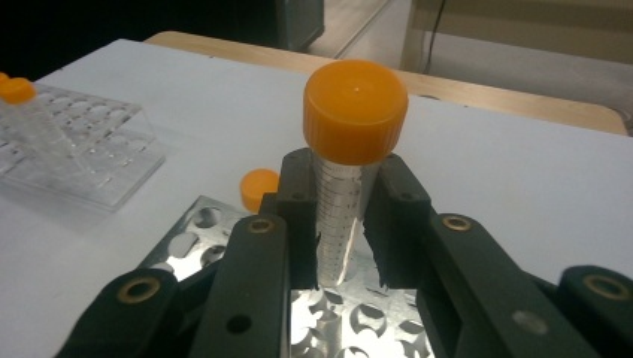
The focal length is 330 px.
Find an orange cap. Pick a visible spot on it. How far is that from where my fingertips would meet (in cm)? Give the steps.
Where the fingertips would meet: pixel (341, 197), depth: about 11.2 cm
Orange cap: pixel (260, 181), depth: about 15.8 cm
Ahead = object depth - fingertip depth = 15.8 - 11.2 = 4.6 cm
Right of the fingertips: about -3.6 cm
Down from the fingertips: about -0.5 cm
Straight-line distance = sqrt(ahead^2 + right^2 + down^2) = sqrt(4.6^2 + (-3.6)^2 + (-0.5)^2) = 5.9 cm
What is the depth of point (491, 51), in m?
2.018
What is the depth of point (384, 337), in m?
0.160
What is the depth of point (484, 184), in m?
0.330
